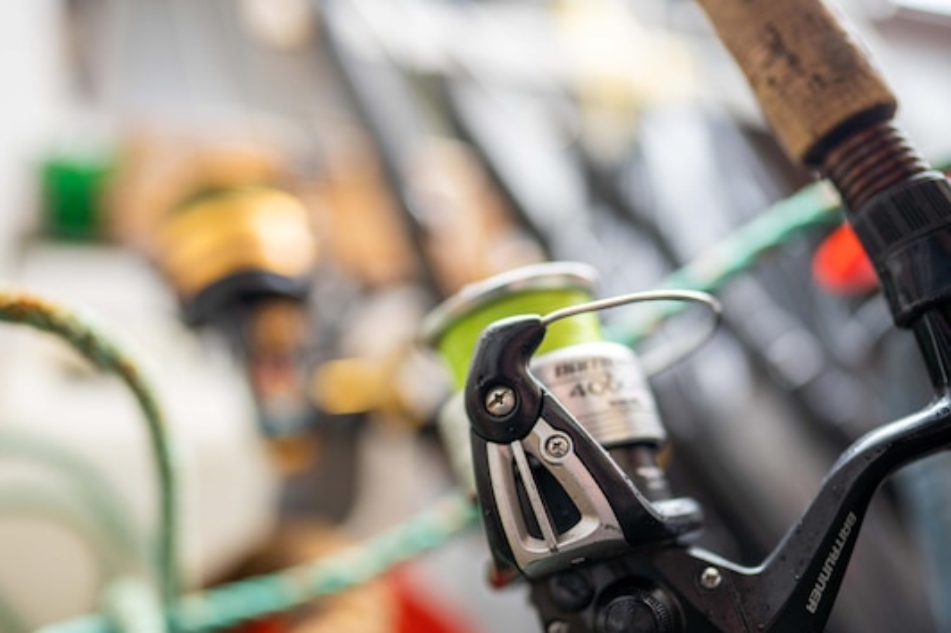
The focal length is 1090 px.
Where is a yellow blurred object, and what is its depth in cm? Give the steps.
Position in the image: (235, 238)
Endpoints: (156, 251), (310, 227)
Apparent size = √((310 - 156)² + (251 - 227)²) = 156 px
Physical size ≈ 6.0 cm
Depth = focal length × physical size / apparent size = 1090 × 6.0 / 156 = 41.9 cm
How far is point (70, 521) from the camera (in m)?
0.444
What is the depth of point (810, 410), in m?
0.477
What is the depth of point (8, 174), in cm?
57.4
